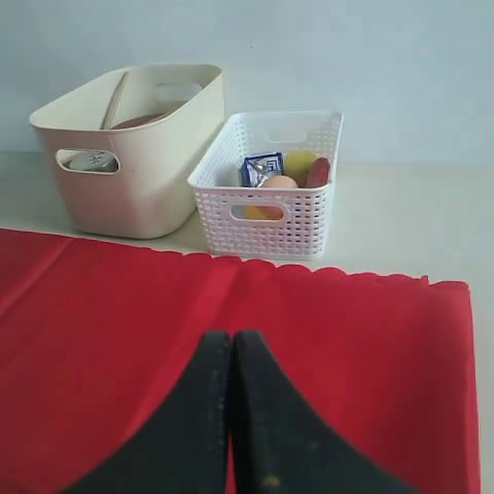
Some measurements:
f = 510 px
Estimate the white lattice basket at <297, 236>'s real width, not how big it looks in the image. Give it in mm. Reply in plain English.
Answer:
The span of the white lattice basket at <297, 236> from edge to edge is 149 mm.
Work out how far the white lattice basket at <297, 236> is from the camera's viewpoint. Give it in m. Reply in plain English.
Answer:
Along the camera's viewing axis, the white lattice basket at <297, 236> is 0.515 m out.
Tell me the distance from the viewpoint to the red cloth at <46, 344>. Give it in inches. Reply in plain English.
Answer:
The red cloth at <46, 344> is at a depth of 18.1 in.
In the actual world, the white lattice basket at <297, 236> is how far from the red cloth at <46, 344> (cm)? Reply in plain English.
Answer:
The real-world distance between the white lattice basket at <297, 236> and the red cloth at <46, 344> is approximately 25.9 cm.
